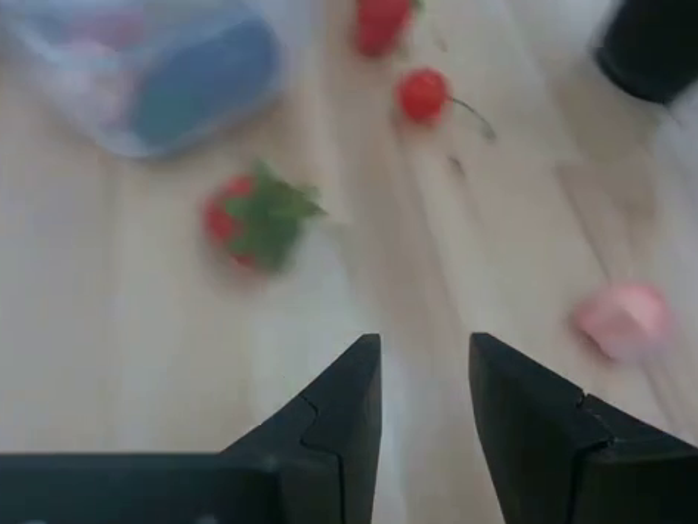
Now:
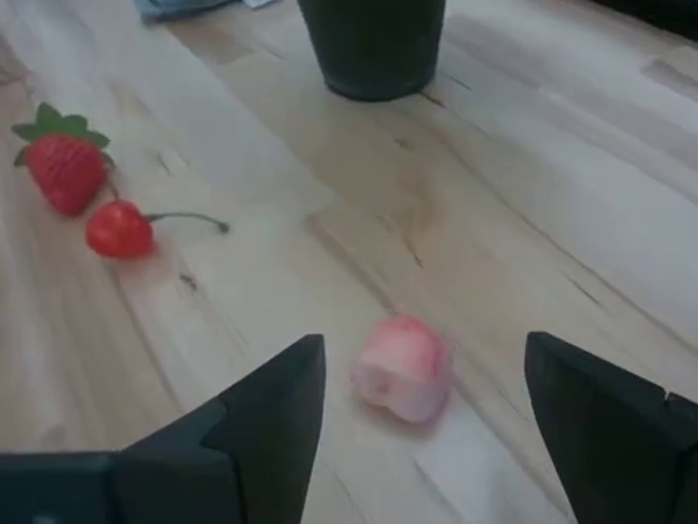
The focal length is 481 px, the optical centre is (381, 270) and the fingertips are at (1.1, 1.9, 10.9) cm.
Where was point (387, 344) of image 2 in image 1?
[634, 296]
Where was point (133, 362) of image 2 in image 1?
[405, 204]
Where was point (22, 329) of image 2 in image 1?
[316, 136]
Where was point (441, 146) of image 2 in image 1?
[672, 163]
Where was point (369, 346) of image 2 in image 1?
[616, 292]
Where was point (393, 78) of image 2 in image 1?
[659, 84]
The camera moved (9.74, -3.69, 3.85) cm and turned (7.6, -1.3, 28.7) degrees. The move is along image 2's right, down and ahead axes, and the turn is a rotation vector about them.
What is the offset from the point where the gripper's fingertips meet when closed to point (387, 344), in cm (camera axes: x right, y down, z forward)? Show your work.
Match in image 1: (634, 296)
Lens distortion: small
With the camera's turn undone = (634, 296) rotated by (-7.6, 1.3, -28.7) degrees = (644, 229)
Shift in x = 644 − 387 = 257 px
Pixels from centre = 644 − 381 = 263 px
Depth = (focal length × move right − pixels from centre × move ahead) / shift = (481 × 9.74 − 263 × 3.85) / 257 = (4684.94 − 1012.55) / 257 = 3672.39 / 257 = 14.3 cm
Right of the camera = (x − centre x) × depth / focal length = (387 − 381) × 14.3 / 481 = 0.2 cm
Down from the camera = (y − centre y) × depth / focal length = (344 − 270) × 14.3 / 481 = 2.2 cm
From the fingertips = (right, down, depth) − fingertips = (0.2, 2.2, 14.3) − (1.1, 1.9, 10.9) = (-0.9, 0.3, 3.4) cm
Between the fingers? no
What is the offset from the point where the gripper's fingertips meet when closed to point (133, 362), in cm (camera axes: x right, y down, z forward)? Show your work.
Match in image 1: (405, 204)
Lens distortion: small
With the camera's turn undone = (405, 204) rotated by (-7.6, 1.3, -28.7) degrees = (396, 260)
Shift in x = 396 − 133 = 263 px
Pixels from centre = 396 − 381 = 15 px
Depth = (focal length × move right − pixels from centre × move ahead) / shift = (481 × 9.74 − 15 × 3.85) / 263 = (4684.94 − 57.75) / 263 = 4627.19 / 263 = 17.6 cm
Right of the camera = (x − centre x) × depth / focal length = (133 − 381) × 17.6 / 481 = -9.1 cm
Down from the camera = (y − centre y) × depth / focal length = (362 − 270) × 17.6 / 481 = 3.4 cm
From the fingertips = (right, down, depth) − fingertips = (-9.1, 3.4, 17.6) − (1.1, 1.9, 10.9) = (-10.2, 1.5, 6.7) cm
Between the fingers? no
